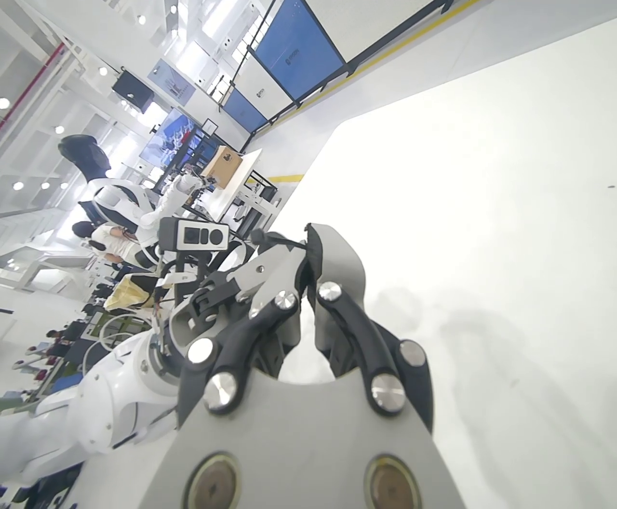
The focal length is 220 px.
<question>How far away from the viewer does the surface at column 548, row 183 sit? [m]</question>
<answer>roughly 0.21 meters</answer>
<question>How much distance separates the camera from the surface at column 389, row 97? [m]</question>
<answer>roughly 1.90 meters</answer>
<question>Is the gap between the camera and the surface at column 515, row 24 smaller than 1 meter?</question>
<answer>no</answer>
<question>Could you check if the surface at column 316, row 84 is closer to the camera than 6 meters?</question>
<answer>yes</answer>
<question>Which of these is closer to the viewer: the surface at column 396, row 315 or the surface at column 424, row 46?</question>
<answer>the surface at column 396, row 315</answer>
